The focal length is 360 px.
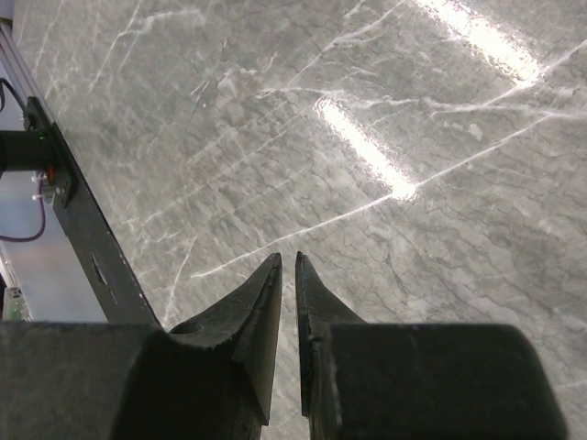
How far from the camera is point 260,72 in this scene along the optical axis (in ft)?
0.904

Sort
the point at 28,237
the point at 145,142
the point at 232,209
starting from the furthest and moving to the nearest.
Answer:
the point at 28,237 > the point at 145,142 > the point at 232,209

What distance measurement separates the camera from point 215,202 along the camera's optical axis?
13.12 inches

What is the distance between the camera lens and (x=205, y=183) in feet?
1.111

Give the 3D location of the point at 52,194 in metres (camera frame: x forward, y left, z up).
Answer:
(0.592, 0.411, 0.039)

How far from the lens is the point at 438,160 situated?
0.202 m

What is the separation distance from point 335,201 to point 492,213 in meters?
0.099

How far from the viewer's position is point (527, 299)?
7.23 inches

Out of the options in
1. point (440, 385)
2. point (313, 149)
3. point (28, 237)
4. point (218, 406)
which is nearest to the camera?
point (440, 385)

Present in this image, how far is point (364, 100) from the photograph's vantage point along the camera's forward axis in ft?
0.739

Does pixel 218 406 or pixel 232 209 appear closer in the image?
pixel 218 406

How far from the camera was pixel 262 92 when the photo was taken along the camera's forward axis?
0.278 m

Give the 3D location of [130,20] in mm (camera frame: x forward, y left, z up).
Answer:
(382, 182, 212)

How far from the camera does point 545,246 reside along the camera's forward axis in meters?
0.176

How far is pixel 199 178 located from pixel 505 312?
0.890 feet

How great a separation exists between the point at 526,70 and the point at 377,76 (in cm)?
7.9

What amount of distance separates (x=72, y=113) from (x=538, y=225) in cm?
58.0

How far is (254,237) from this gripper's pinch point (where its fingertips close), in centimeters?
16.1

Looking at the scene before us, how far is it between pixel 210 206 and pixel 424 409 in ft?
1.067

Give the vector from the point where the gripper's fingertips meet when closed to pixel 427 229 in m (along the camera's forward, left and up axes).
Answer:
(0.062, -0.080, 0.012)

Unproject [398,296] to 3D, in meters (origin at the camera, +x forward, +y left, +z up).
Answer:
(0.230, -0.062, -0.050)

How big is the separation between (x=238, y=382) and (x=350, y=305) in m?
0.032

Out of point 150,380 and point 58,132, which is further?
point 58,132

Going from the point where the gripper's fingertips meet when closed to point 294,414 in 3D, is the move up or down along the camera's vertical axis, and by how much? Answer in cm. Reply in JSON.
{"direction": "down", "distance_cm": 15.0}

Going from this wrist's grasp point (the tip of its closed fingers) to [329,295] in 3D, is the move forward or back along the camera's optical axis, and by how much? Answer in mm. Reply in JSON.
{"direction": "back", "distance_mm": 51}

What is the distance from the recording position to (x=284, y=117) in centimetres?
26.7
